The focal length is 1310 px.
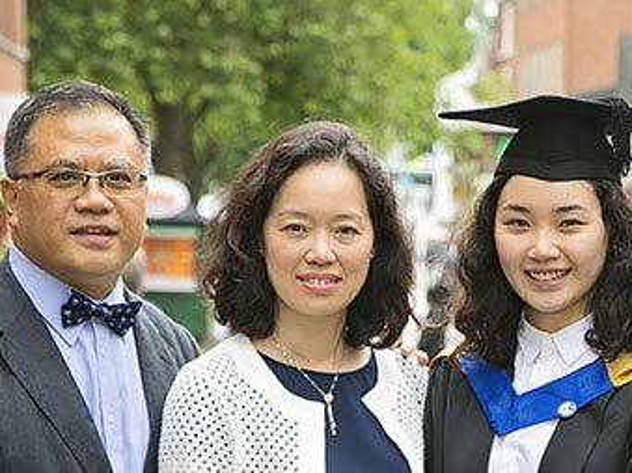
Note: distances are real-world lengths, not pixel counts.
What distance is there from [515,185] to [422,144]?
23483 mm

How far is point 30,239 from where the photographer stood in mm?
2962

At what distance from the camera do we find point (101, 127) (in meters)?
2.94

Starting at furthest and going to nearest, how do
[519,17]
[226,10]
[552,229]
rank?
[519,17] → [226,10] → [552,229]

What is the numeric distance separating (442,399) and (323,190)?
56cm

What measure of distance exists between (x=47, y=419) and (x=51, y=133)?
0.63m

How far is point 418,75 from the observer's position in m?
24.9

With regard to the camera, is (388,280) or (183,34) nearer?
(388,280)

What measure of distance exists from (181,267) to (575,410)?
1304 cm

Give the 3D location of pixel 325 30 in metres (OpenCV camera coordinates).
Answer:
(0.16, -3.49, 22.22)

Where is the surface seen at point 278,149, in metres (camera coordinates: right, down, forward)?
(-0.08, -0.19, 2.95)

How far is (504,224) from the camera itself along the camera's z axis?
295cm

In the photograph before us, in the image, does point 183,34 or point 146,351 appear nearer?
point 146,351

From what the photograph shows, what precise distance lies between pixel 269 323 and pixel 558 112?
0.83m

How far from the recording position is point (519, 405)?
2.85 meters

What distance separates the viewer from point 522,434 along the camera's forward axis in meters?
2.81

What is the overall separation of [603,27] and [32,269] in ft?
124

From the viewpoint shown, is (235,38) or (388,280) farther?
(235,38)

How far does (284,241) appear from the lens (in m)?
2.90

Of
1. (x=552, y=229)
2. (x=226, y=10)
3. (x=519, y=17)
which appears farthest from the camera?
(x=519, y=17)

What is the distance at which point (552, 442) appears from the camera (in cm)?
276

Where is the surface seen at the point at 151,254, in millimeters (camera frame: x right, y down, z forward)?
(-1934, 210, 15782)

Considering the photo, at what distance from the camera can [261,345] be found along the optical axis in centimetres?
299
